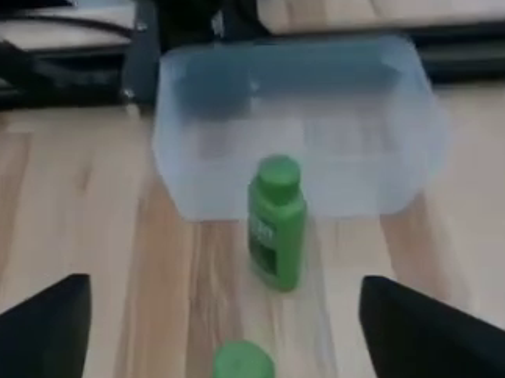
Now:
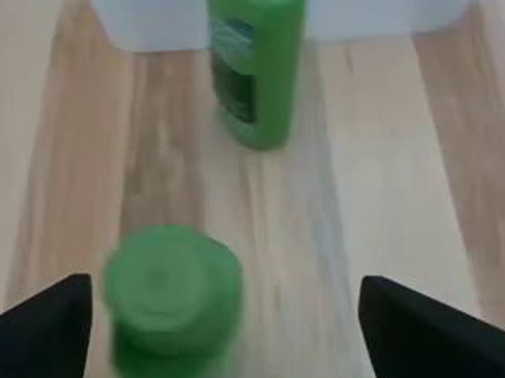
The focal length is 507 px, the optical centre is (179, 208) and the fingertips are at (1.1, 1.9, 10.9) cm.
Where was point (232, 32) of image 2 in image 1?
[263, 225]
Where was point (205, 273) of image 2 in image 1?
[258, 362]
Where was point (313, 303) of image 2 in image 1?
out of view
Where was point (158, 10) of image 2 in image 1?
[212, 197]
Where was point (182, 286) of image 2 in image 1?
[249, 370]
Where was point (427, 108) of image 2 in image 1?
[389, 263]
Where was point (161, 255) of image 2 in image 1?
[237, 353]
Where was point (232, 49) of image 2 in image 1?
[262, 234]
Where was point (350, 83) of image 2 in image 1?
[339, 246]
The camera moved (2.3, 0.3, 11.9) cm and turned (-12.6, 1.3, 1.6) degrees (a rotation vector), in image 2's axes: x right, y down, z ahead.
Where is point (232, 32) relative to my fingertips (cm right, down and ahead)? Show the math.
Match in image 1: (263, 225)
Lens distortion: small
Corrected for the turn = (263, 225) rotated by (12.6, -1.3, -1.6) degrees = (251, 110)
Disparity in y = 110 − 32 = 78 px
Pixels from centre = 110 − 208 = -98 px
Depth = (focal length × move down − pixels from centre × move ahead) ÷ disparity = (507 × 0.3 − (-98) × 11.9) ÷ 78 = (152.1 − (-1166.2)) ÷ 78 = 1318.3 ÷ 78 = 16.9 cm
Right of the camera = (x − centre x) × depth ÷ focal length = (232 − 179) × 16.9 ÷ 507 = 1.8 cm
Down from the camera = (y − centre y) × depth ÷ focal length = (32 − 208) × 16.9 ÷ 507 = -5.9 cm
Offset = (right, down, depth) − fingertips = (1.8, -5.9, 16.9) − (1.1, 1.9, 10.9) = (0.7, -7.8, 6.0) cm
Between the fingers? no
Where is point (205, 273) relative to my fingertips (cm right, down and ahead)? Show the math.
Match in image 1: (258, 362)
Lens distortion: small
Corrected for the turn = (258, 362) rotated by (12.6, -1.3, -1.6) degrees = (246, 244)
Disparity in x = 246 − 205 = 41 px
Pixels from centre = 246 − 179 = 67 px
Depth = (focal length × move right − pixels from centre × move ahead) ÷ disparity = (507 × 2.3 − 67 × 11.9) ÷ 41 = (1166.1 − 797.3) ÷ 41 = 368.8 ÷ 41 = 9.0 cm
Right of the camera = (x − centre x) × depth ÷ focal length = (205 − 179) × 9.0 ÷ 507 = 0.5 cm
Down from the camera = (y − centre y) × depth ÷ focal length = (273 − 208) × 9.0 ÷ 507 = 1.2 cm
Offset = (right, down, depth) − fingertips = (0.5, 1.2, 9.0) − (1.1, 1.9, 10.9) = (-0.6, -0.7, -1.9) cm
Between the fingers? maybe
